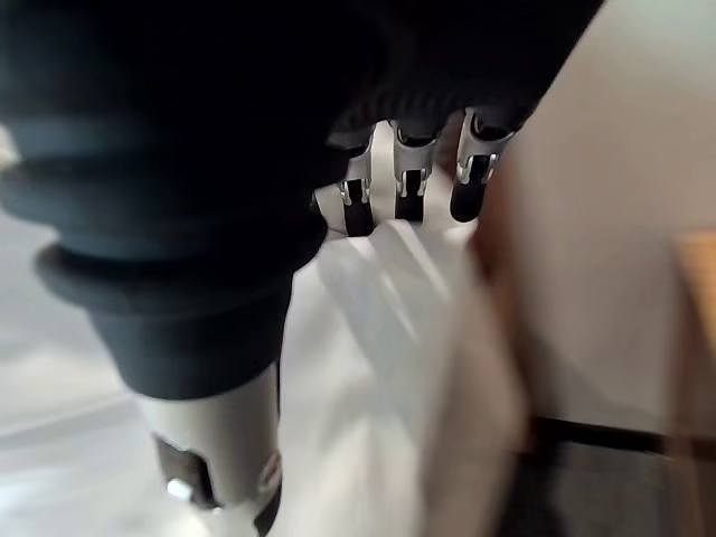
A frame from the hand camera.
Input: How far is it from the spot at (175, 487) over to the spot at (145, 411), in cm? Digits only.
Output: 2.4
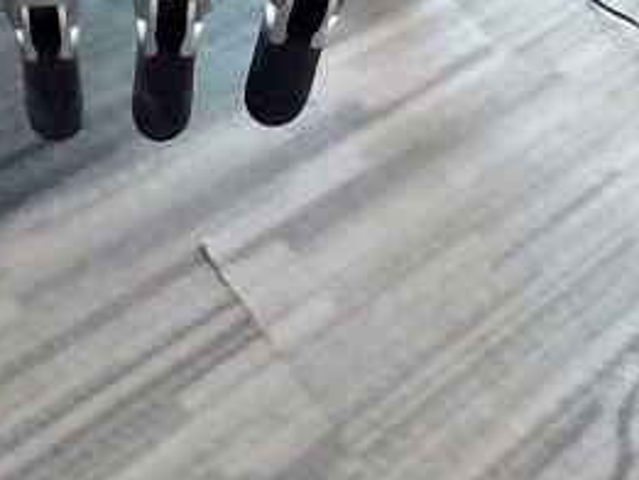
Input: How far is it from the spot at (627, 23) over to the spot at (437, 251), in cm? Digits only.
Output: 43.4
